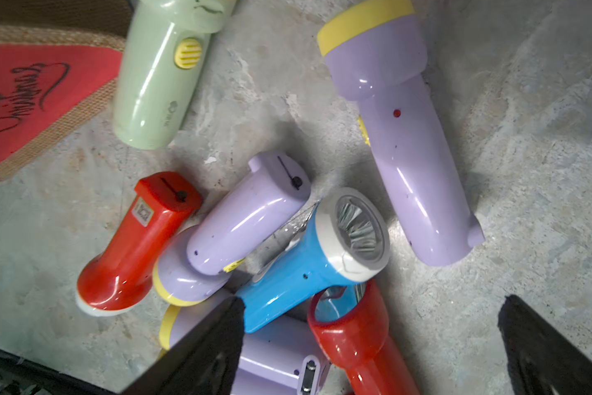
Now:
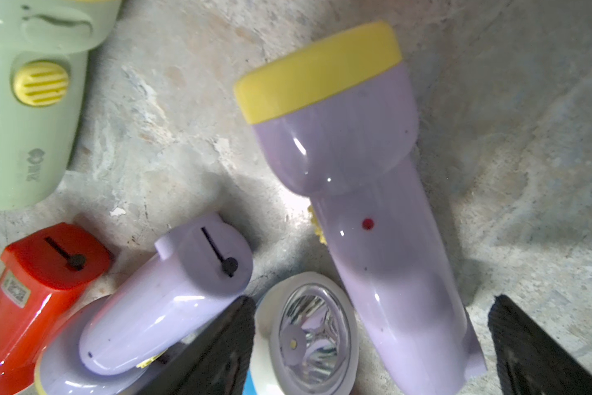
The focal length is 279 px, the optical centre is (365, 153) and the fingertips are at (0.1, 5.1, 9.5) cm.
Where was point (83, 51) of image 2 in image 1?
[210, 34]
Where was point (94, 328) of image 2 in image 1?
[199, 233]
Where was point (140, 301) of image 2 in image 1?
[238, 201]
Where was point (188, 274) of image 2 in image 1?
[273, 180]
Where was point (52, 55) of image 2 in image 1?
[198, 34]
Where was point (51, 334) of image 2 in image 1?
[159, 253]
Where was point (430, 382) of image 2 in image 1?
[441, 237]
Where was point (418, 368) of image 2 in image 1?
[433, 225]
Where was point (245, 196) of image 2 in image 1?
[306, 137]
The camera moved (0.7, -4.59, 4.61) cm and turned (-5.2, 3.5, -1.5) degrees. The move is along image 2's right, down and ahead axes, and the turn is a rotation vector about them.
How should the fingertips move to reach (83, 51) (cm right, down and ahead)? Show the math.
In image 1: (210, 34)
Lens distortion: small
Without the rotation = (210, 34) rotated by (5.2, -3.5, 1.5) degrees = (183, -7)
Disparity in x = 183 - 83 = 100 px
Pixels from centre = 183 - 365 = -182 px
Depth = (focal length * move right - pixels from centre * move ahead) / disparity = (279 * 0.7 - (-182) * 4.61) / 100 = (195.3 - (-839.02)) / 100 = 1034.32 / 100 = 10.3 cm
Right of the camera ≈ -10.5 cm
Down from the camera ≈ -3.5 cm
Offset = (right, down, depth) - fingertips = (-10.5, -3.5, 10.3) - (0.1, 5.1, 9.5) = (-10.6, -8.6, 0.8) cm
Would closing now pinch that exact spot? no
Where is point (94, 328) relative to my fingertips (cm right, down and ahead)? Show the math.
In image 1: (199, 233)
Lens distortion: small
Without the rotation = (199, 233) rotated by (5.2, -3.5, 1.5) degrees = (177, 204)
Disparity in y = 204 - 328 = -124 px
Pixels from centre = 204 - 153 = 51 px
Depth = (focal length * move down - pixels from centre * move ahead) / disparity = (279 * (-4.59) - 51 * 4.61) / (-124) = (-1280.61 - 235.11) / (-124) = -1515.72 / (-124) = 12.2 cm
Right of the camera ≈ -11.9 cm
Down from the camera ≈ 7.1 cm
Offset = (right, down, depth) - fingertips = (-11.9, 7.1, 12.2) - (0.1, 5.1, 9.5) = (-12.0, 2.0, 2.7) cm
Would closing now pinch that exact spot? no
